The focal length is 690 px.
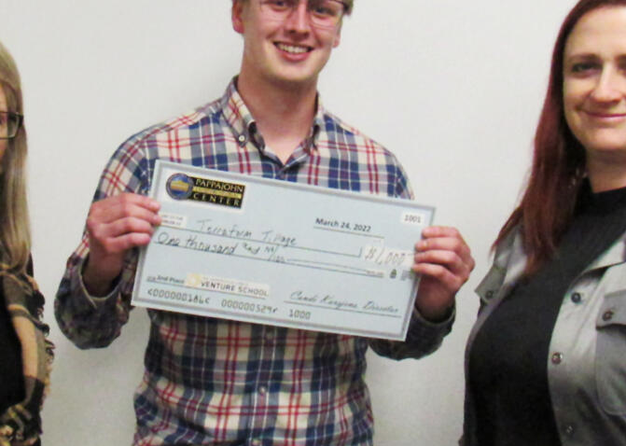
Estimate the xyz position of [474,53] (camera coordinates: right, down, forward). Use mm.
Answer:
(348, -365, 1545)

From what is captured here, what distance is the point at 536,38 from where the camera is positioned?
5.07 ft

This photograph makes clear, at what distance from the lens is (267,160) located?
119 cm

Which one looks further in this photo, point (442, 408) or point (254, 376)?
point (442, 408)

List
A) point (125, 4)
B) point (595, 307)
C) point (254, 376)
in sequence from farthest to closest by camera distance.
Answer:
point (125, 4) → point (254, 376) → point (595, 307)

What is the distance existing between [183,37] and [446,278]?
0.82 metres

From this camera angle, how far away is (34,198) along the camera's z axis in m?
1.55

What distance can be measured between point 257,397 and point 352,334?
189mm

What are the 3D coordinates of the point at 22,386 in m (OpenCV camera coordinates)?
(-0.45, 0.25, 1.02)

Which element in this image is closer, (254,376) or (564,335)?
(564,335)

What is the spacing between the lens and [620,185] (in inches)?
41.6

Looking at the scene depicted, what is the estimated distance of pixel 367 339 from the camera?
1301 millimetres

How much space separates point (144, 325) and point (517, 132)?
0.94 metres

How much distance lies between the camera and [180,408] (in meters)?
1.13

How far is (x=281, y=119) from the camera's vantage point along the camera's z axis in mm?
1215

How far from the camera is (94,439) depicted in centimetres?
157

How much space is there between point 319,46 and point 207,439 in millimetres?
682

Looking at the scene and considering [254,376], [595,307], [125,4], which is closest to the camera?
[595,307]

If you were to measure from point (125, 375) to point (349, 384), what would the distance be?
0.61 metres

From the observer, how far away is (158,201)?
105 centimetres

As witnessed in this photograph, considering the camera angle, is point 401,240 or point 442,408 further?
point 442,408

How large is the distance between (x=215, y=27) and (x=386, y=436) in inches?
39.5

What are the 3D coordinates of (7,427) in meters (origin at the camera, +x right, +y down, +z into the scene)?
(-0.44, 0.29, 0.95)
